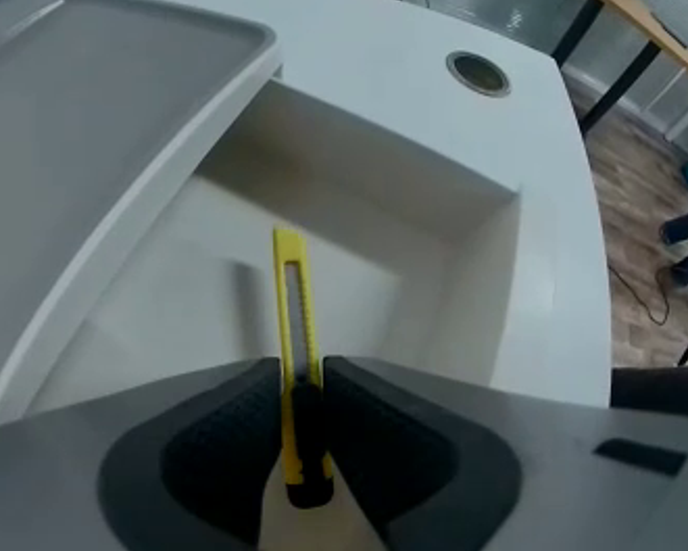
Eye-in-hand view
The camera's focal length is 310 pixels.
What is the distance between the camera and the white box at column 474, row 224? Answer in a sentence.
The camera is 154 millimetres from the white box at column 474, row 224.
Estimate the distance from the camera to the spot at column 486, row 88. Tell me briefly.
Estimated at 257 millimetres.
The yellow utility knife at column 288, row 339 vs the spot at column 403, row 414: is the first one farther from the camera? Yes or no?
yes
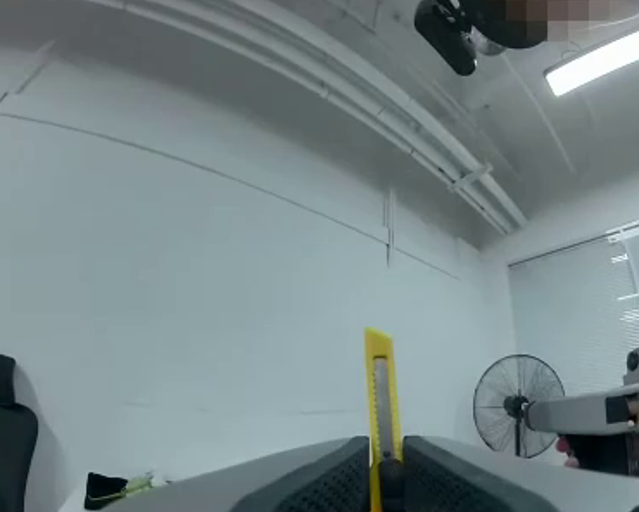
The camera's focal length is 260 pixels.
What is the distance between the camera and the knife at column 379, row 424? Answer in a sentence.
The camera is 95 millimetres from the knife at column 379, row 424.
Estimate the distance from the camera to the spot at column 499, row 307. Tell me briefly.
Estimated at 2050 millimetres.
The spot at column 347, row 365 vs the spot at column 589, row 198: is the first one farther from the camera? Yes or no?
no
